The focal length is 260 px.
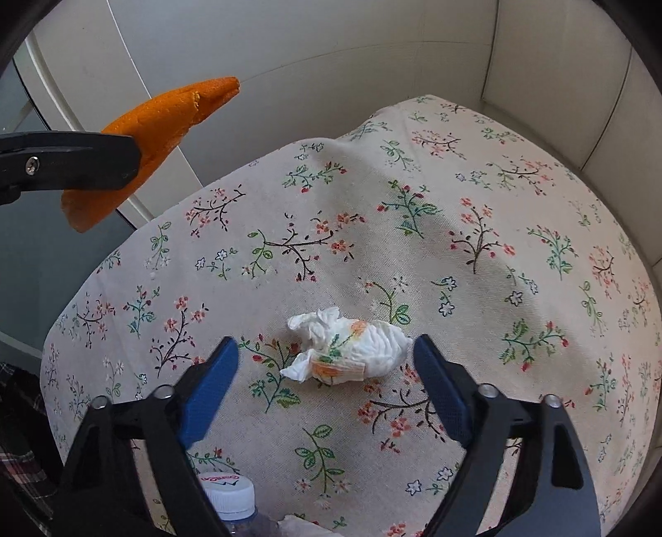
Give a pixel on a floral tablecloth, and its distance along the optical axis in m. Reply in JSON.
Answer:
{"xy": [476, 215], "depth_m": 0.152}

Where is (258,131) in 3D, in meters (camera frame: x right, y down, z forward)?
(-0.103, -0.216, 0.336)

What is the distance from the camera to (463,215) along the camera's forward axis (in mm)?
151

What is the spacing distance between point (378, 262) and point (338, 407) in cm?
8.7

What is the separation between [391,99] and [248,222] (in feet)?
1.471

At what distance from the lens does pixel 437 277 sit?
143 millimetres

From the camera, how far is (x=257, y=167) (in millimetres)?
213

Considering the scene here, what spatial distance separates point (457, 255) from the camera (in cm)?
14.2

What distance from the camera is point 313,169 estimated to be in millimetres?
202

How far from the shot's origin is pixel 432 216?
0.496 ft

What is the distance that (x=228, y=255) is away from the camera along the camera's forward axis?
0.174 meters

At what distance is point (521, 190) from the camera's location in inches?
6.39

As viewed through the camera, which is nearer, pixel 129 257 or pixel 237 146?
pixel 129 257

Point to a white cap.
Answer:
[228, 496]

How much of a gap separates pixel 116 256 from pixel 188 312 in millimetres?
120

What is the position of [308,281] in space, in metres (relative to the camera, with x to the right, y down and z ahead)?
(-0.011, 0.005, 0.158)

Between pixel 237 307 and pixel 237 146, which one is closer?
pixel 237 307

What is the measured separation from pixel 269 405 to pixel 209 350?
0.052 m

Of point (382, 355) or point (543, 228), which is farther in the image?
point (543, 228)
